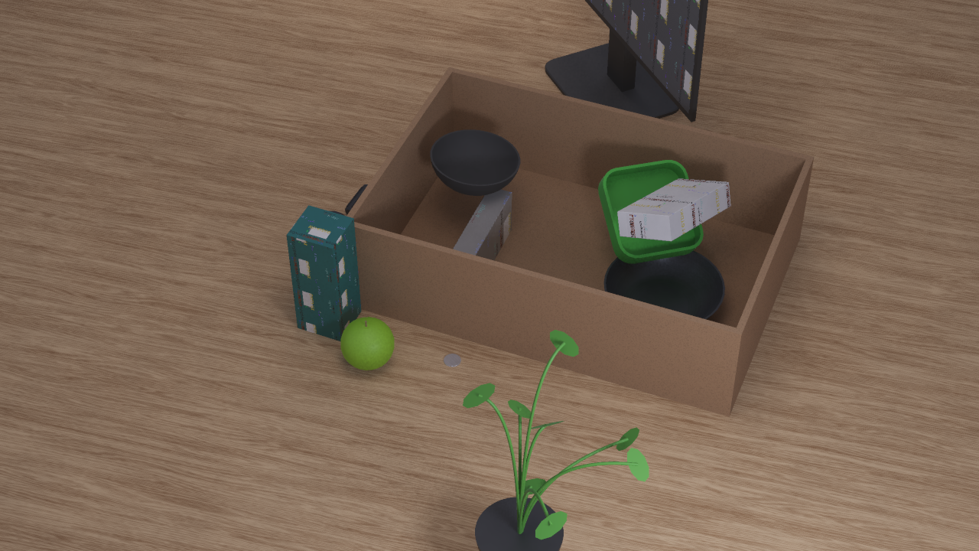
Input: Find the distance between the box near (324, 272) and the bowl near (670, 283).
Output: 0.5 m
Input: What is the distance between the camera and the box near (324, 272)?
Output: 2.4 m
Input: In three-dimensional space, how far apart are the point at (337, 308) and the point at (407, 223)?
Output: 0.3 m
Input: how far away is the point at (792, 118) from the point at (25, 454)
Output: 1.4 m
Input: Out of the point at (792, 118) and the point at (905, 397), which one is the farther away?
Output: the point at (792, 118)
